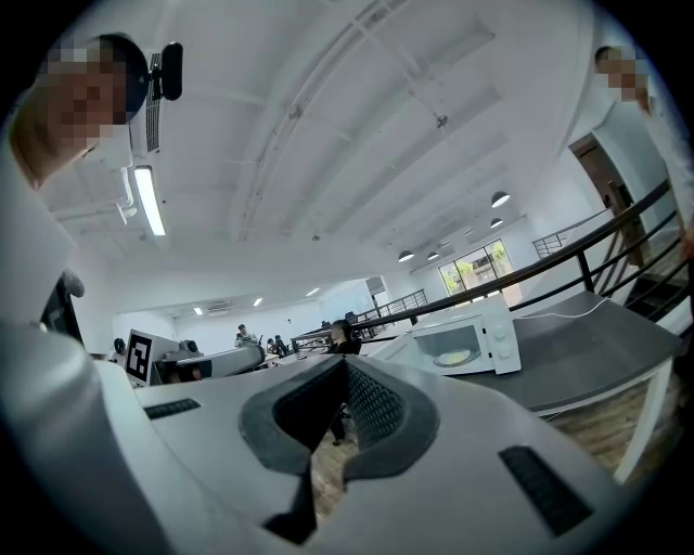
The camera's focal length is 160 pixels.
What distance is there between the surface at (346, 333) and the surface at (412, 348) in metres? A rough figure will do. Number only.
1.3
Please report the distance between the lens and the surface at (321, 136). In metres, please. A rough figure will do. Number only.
2.2
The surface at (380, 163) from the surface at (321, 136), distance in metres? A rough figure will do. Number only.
1.6
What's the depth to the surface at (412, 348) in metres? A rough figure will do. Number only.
0.7
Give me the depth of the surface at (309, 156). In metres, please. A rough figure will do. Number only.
2.6
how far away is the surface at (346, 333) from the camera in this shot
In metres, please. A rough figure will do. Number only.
2.0
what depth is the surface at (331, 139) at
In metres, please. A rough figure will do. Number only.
2.4
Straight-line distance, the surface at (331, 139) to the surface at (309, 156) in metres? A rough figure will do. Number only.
0.5
